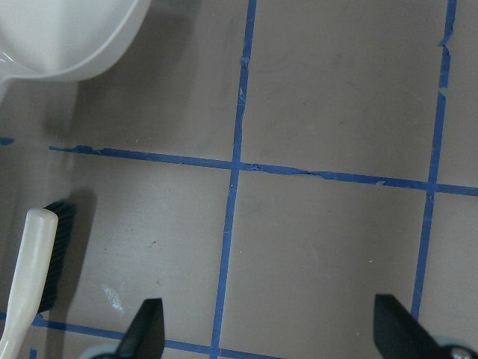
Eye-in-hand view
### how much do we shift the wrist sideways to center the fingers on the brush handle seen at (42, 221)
Left by 245 mm

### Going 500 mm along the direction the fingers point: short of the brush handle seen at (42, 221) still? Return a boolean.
False

